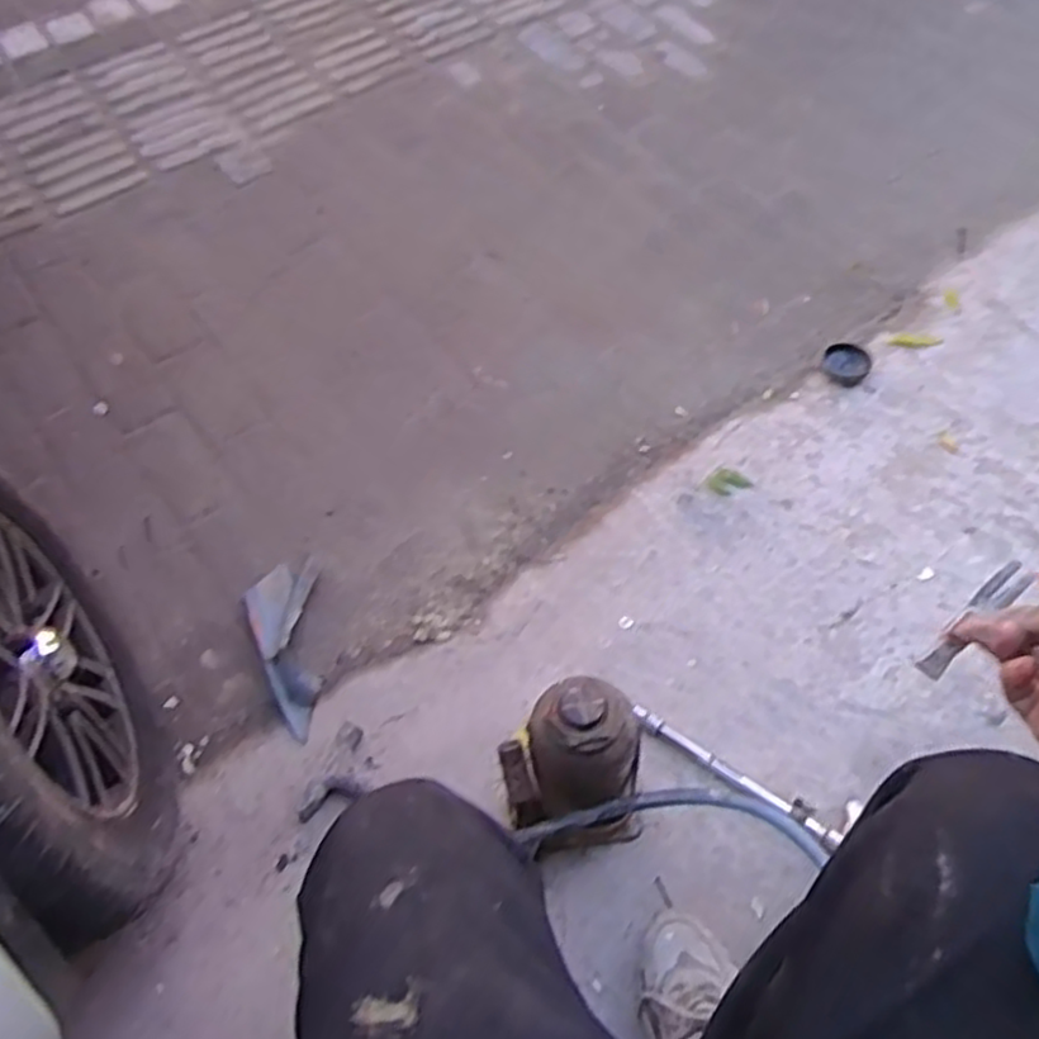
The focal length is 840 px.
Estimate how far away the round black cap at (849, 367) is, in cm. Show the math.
Edge pixels: (820, 364), (872, 364)
Physical span ≈ 8.4 cm
Span in the image = 872 − 820 = 52 px
Distance from the camera = focal length × physical span / span in the image = 840 × 8.4 / 52 = 135.7 cm
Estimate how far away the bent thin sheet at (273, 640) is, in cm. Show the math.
Edge pixels: (286, 564), (292, 737)
Physical span ≈ 23.4 cm
Span in the image = √((292 − 286)² + (737 − 564)²) = 173 px
Distance from the camera = focal length × physical span / span in the image = 840 × 23.4 / 173 = 113.6 cm
